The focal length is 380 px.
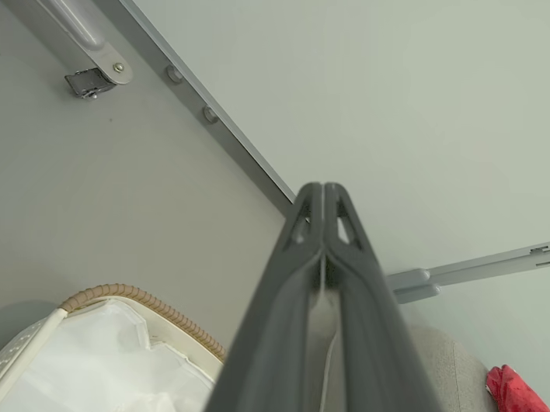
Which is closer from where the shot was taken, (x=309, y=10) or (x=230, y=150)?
(x=309, y=10)

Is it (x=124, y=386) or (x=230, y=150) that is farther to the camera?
(x=230, y=150)

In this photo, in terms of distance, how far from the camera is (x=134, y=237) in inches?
23.20

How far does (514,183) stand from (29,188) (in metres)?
0.775

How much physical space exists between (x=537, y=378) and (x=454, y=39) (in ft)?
3.791

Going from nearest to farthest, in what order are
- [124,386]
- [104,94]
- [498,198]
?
[124,386], [104,94], [498,198]

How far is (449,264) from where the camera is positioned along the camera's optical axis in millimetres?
858

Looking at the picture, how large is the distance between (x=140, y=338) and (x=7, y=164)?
0.270 meters

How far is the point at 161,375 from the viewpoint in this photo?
0.482 metres

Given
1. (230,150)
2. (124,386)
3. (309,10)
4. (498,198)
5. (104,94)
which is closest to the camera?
(124,386)

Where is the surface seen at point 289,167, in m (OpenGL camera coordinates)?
(0.032, 0.078, -0.767)

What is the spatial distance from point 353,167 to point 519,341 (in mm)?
759

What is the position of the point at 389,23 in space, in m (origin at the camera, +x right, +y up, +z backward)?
(0.169, 0.270, -0.519)

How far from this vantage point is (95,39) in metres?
0.523

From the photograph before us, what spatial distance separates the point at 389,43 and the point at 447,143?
214 millimetres

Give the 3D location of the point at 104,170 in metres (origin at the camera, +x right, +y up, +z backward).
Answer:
(-0.252, 0.054, -0.581)

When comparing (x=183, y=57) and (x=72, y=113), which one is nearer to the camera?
(x=72, y=113)

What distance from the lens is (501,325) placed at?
978 millimetres

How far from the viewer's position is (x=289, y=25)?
1.839 feet

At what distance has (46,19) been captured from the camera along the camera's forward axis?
56.5cm

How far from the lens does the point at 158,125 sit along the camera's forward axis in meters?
0.686

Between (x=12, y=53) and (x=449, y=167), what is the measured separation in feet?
2.340

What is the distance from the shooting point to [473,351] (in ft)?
3.618
